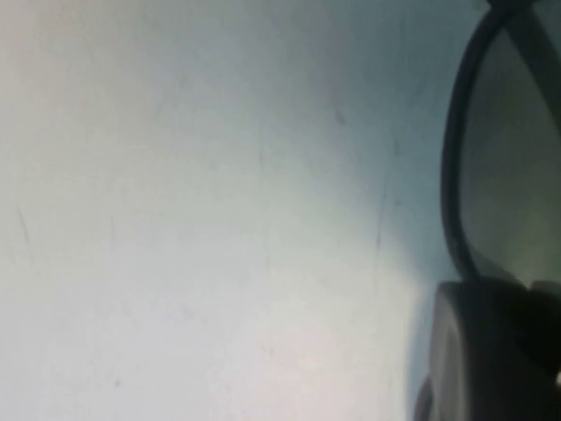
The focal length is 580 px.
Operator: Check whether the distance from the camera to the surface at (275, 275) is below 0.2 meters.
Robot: yes
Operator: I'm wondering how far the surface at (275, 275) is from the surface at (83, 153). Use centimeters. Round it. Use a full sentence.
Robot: In the real scene, the surface at (83, 153) and the surface at (275, 275) are separated by 5 centimeters, point to point.
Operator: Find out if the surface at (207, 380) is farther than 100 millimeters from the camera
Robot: yes
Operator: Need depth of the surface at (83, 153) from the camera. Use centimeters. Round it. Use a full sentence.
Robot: The depth of the surface at (83, 153) is 13 centimeters.
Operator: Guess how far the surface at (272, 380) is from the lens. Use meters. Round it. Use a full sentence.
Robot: The surface at (272, 380) has a depth from the camera of 0.15 meters.
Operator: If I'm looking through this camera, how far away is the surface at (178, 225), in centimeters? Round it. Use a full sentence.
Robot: Relative to the camera, the surface at (178, 225) sits at a depth of 14 centimeters.
